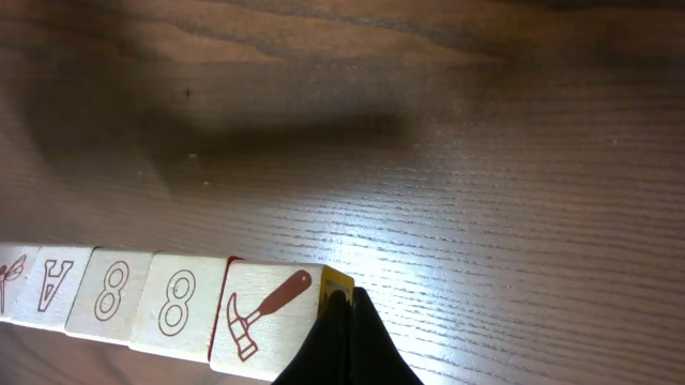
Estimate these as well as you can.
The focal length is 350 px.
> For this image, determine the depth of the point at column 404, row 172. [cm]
16.7 centimetres
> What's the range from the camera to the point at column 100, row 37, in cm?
20.3 centimetres
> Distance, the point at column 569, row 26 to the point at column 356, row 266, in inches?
5.6 inches
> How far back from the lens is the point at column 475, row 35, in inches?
5.7 inches
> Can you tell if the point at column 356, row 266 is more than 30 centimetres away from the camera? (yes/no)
no
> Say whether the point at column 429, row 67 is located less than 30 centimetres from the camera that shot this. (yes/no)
yes
